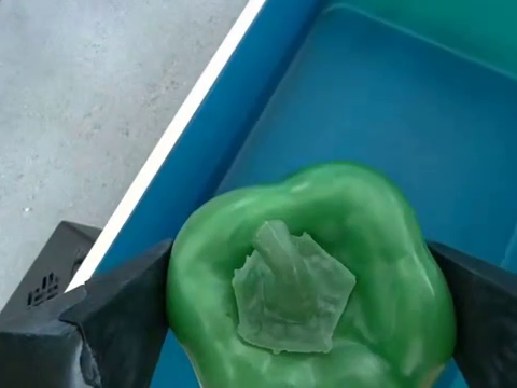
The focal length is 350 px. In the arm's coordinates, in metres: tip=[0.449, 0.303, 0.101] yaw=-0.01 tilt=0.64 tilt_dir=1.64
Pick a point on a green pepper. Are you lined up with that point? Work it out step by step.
Green pepper: pixel (336, 203)
Where the gripper would land, going straight down: (299, 258)
Offset right in the picture ≈ 0.009 m
Offset up in the picture ≈ 0.011 m
Picture right, in the arm's axes = (cos(yaw), sin(yaw)) = (cos(-0.01), sin(-0.01)) = (1.000, -0.010)
Picture up, in the arm's axes = (-sin(yaw), cos(yaw)) = (0.010, 1.000)
Move = offset right × picture right + offset up × picture up = 0.009 × (1.000, -0.010) + 0.011 × (0.010, 1.000) = (0.009, 0.011) m
New position = tip + move = (0.449, 0.303) + (0.009, 0.011) = (0.458, 0.314) m
Length of the move = √(0.009² + 0.011²) = 0.014 m
Lined up (within 0.02 m)? 0.014 < 0.02, so yes
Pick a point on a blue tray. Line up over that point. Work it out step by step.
Blue tray: pixel (326, 86)
Where the gripper would land, going straight down: (299, 258)
Offset right in the picture ≈ 0.023 m
Offset up in the picture ≈ 0.117 m
Picture right, in the arm's axes = (cos(yaw), sin(yaw)) = (cos(-0.01), sin(-0.01)) = (1.000, -0.010)
Picture up, in the arm's axes = (-sin(yaw), cos(yaw)) = (0.010, 1.000)
Move = offset right × picture right + offset up × picture up = 0.023 × (1.000, -0.010) + 0.117 × (0.010, 1.000) = (0.024, 0.117) m
New position = tip + move = (0.449, 0.303) + (0.024, 0.117) = (0.473, 0.420) m
Length of the move = √(0.024² + 0.117²) = 0.119 m
Lined up already (within 0.02 m)? 0.119 ≥ 0.02, so no
